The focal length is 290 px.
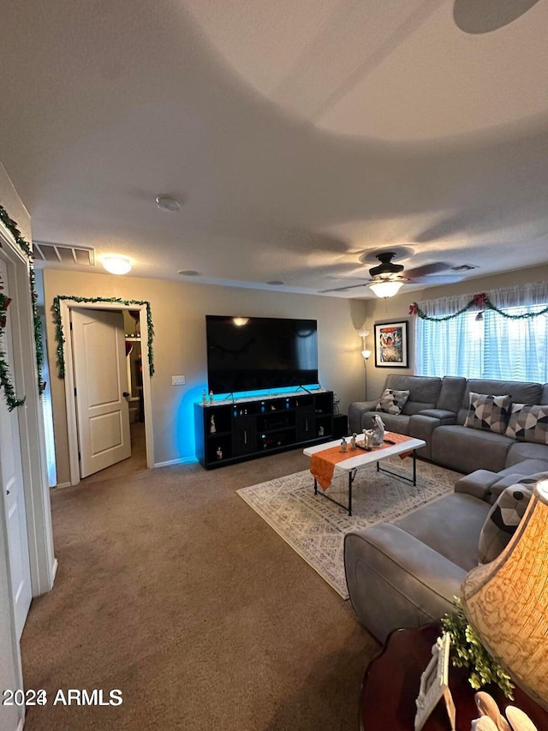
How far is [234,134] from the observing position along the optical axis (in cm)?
126

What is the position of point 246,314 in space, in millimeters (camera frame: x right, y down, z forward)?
(-426, -786, 4492)

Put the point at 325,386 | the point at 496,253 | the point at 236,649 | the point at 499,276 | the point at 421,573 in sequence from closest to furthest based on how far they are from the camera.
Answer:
the point at 421,573 → the point at 236,649 → the point at 496,253 → the point at 499,276 → the point at 325,386

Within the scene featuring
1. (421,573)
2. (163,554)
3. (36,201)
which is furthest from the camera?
(163,554)

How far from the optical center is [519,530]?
0.58 meters

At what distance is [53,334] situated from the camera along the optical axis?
329 cm

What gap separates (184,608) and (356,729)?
104 cm

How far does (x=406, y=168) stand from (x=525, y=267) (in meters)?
3.33

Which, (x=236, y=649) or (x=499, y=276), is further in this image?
(x=499, y=276)

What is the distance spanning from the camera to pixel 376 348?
5.66m

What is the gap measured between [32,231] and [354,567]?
10.2ft

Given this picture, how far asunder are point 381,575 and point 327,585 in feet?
2.28

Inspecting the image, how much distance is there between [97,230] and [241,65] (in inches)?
70.0

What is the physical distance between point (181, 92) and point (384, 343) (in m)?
5.08

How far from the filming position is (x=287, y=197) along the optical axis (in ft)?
5.93

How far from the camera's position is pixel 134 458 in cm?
430

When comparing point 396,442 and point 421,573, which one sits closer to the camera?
point 421,573

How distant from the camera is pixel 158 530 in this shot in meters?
2.53

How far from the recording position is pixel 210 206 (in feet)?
6.24

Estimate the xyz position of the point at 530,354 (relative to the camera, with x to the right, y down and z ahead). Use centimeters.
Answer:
(328, -14, 375)

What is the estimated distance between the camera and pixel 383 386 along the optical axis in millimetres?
5559

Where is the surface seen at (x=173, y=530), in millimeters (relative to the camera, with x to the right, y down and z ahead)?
(-867, 1417, 2529)

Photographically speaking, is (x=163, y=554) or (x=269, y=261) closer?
(x=163, y=554)
